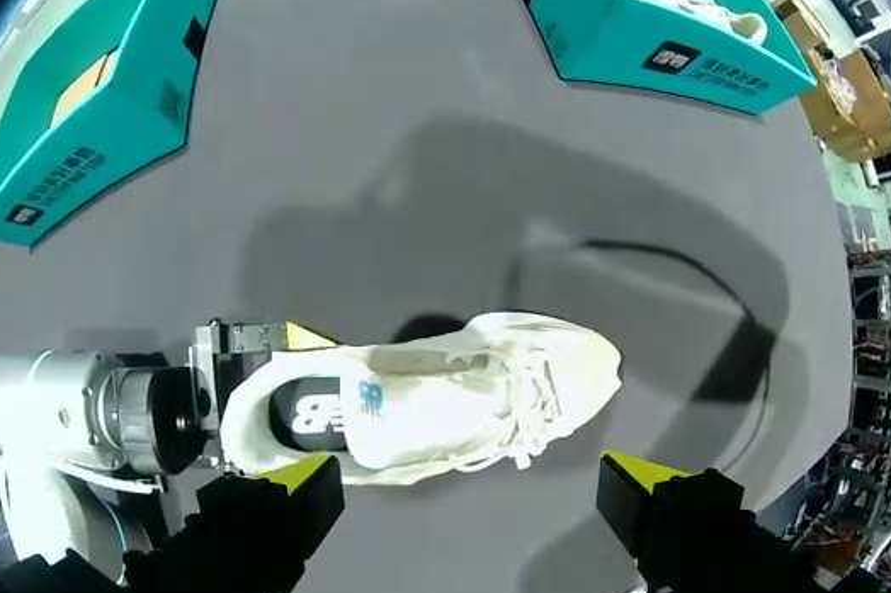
If the shoe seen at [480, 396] stays put and the black insole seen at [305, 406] is nudged so they touch, which way is the black insole nudged, right or left, as the camera sees it? right
After a 180-degree roll of the camera about its lens axis, is the black insole pictured to the right or left of the shoe? right
